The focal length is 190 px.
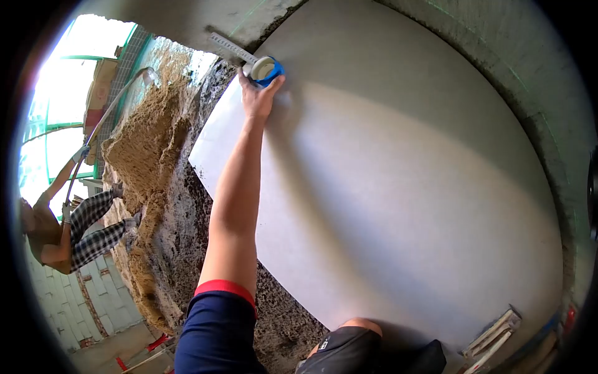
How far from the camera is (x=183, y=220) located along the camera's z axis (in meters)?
0.792

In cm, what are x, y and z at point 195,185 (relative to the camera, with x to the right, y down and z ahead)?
(-39.1, -2.7, 55.5)

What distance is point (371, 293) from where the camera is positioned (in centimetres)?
38.6

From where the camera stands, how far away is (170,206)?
32.66 inches

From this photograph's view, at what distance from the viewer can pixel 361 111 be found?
0.341 meters

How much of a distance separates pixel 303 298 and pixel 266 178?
1.085 ft

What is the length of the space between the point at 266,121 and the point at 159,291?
180.1cm

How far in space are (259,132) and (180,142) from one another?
63.6cm

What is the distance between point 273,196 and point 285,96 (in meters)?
0.242

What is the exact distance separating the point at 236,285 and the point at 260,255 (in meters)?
0.292

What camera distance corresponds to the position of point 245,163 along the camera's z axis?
0.331 m

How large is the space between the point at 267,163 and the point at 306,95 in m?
0.185

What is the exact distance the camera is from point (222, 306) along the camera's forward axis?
0.184m

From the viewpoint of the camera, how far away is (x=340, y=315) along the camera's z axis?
16.84 inches

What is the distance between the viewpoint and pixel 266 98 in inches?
14.85

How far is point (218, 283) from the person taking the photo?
0.205 metres

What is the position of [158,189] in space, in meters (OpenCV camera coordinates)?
(-0.868, -0.021, 0.822)

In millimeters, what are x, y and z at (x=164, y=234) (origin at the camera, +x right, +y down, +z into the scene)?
(-911, 254, 904)
